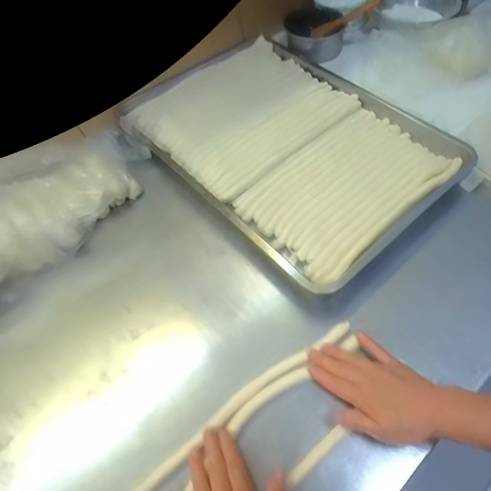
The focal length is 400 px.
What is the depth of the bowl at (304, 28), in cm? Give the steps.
Endpoints: (284, 29), (343, 29)
Actual size ≈ 13.0 cm
Size in pixels = 343 - 284 = 59 px
Depth = focal length · actual size / size in pixels = 400 · 13.0 / 59 = 88.1 cm
